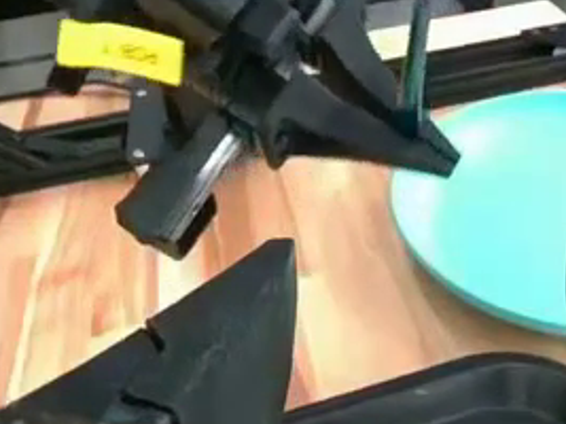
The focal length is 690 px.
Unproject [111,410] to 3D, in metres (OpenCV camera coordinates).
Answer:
(-0.014, 0.016, 0.061)

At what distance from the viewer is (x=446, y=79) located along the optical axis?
24.60 inches

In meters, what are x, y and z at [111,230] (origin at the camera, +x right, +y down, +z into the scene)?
(-0.128, 0.012, 0.548)

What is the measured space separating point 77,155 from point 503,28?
0.451 meters

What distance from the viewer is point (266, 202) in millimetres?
544

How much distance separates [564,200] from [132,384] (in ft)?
1.553

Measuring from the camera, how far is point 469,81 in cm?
62.0

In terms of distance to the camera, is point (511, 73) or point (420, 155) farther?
point (511, 73)

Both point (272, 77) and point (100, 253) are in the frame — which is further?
point (100, 253)

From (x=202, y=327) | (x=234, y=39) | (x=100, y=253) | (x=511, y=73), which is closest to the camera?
(x=202, y=327)

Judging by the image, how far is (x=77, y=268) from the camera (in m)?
0.519

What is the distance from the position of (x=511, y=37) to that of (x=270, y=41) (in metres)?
0.480

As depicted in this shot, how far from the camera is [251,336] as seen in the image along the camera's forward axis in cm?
8.0

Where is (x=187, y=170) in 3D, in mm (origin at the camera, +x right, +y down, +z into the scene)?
(-34, -16, 262)

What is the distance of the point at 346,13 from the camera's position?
0.272 meters

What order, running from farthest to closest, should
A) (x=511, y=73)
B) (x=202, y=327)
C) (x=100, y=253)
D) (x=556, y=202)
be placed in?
(x=511, y=73)
(x=100, y=253)
(x=556, y=202)
(x=202, y=327)

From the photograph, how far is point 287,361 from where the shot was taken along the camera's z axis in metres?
0.100

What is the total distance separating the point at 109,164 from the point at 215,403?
55.2cm

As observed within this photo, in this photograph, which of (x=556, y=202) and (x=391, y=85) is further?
(x=556, y=202)

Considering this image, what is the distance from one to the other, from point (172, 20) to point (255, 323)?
18.9 centimetres

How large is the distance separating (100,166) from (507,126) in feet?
1.115

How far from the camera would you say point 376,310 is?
44.0 cm

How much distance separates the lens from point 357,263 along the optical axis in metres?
0.475
